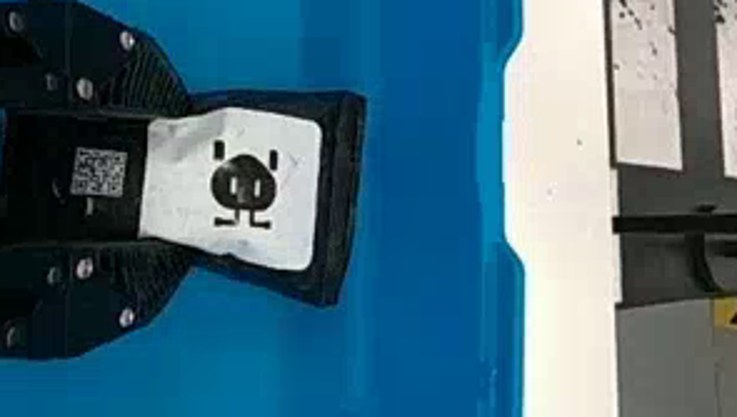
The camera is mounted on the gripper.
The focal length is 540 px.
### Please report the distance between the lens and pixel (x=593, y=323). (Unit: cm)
about 35.5 cm

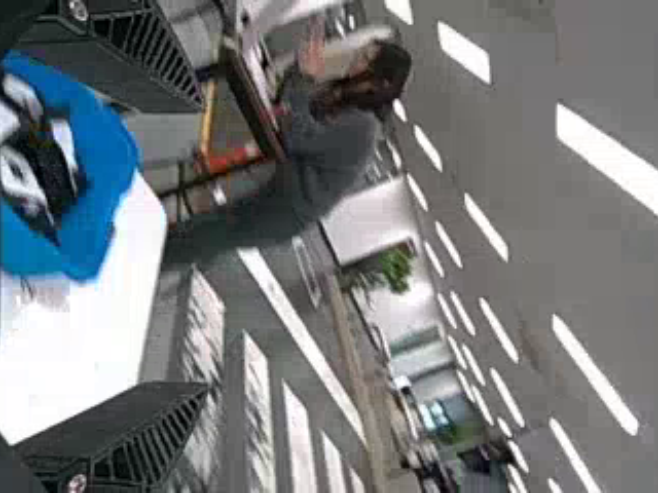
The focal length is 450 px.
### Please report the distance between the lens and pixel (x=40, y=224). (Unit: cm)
about 53.0 cm

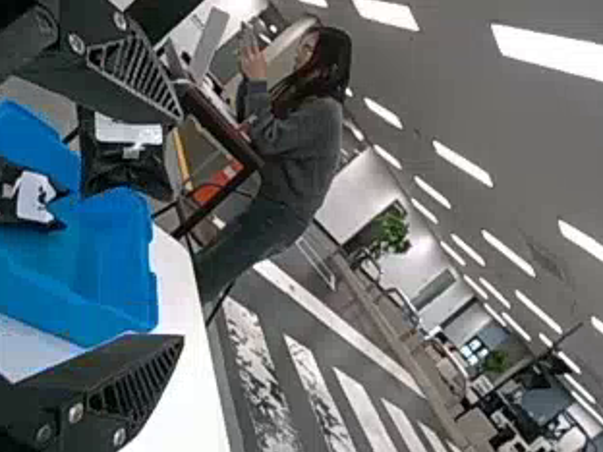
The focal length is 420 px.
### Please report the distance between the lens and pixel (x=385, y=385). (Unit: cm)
about 479.7 cm

